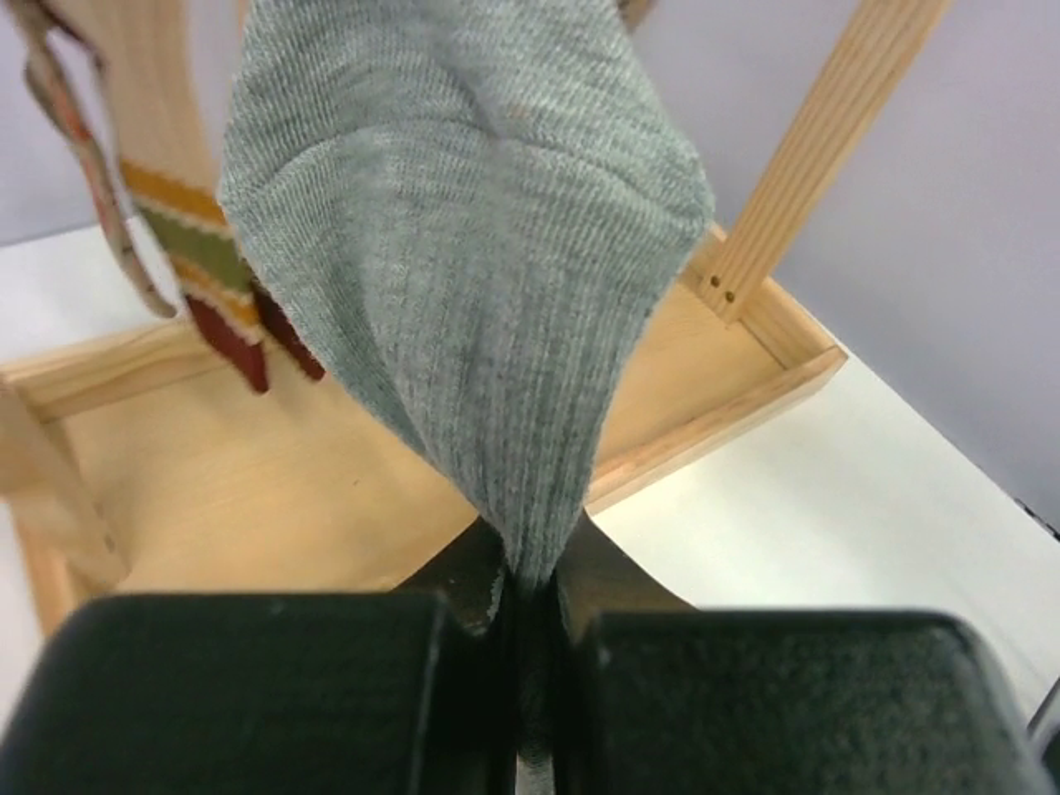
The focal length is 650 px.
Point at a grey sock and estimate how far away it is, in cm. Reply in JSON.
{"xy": [466, 197], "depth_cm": 8.8}
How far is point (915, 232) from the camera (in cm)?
59.5
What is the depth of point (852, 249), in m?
0.649
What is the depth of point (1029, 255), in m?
0.534
